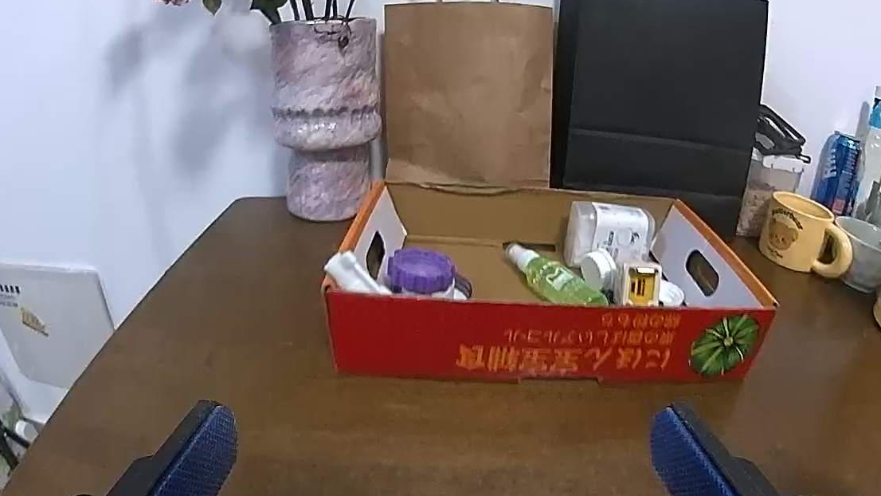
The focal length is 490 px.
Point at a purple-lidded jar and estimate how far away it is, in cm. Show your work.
Pixel: (416, 270)
Edge pixels: (386, 267), (455, 276)
Span in the image = √((455 − 386)² + (276 − 267)²) = 70 px
Physical span ≈ 5.4 cm
Depth = focal length × physical span ÷ span in the image = 490 × 5.4 ÷ 70 = 37.8 cm
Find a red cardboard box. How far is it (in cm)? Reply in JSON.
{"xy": [500, 335], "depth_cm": 31.3}
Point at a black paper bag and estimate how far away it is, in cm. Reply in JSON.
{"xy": [659, 58], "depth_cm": 48.3}
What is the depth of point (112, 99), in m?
0.602
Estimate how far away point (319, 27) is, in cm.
45.4
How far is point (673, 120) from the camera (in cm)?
51.2
